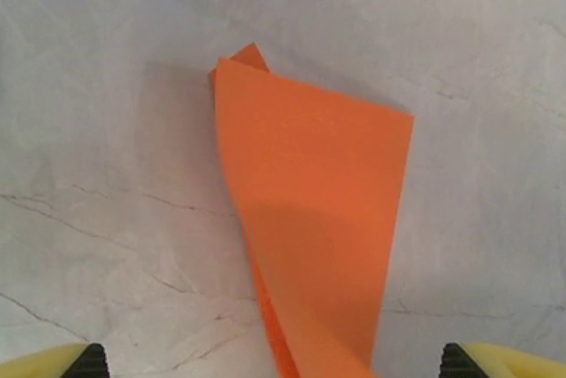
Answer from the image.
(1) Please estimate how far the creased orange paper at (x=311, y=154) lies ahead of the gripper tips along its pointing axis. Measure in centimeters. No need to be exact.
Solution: 10 centimeters forward.
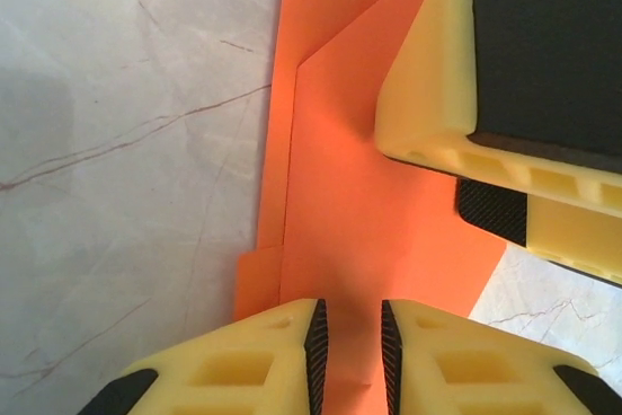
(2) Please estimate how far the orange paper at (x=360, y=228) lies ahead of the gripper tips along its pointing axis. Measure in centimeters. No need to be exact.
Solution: 2 centimeters forward.
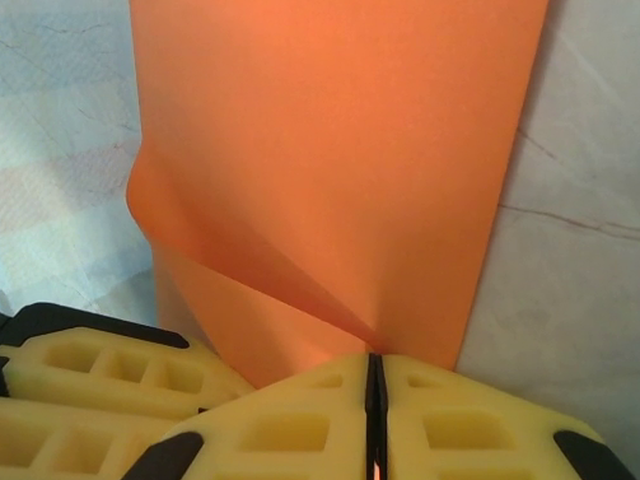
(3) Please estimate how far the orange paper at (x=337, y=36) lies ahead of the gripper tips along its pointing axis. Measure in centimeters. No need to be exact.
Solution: 1 centimeter forward.
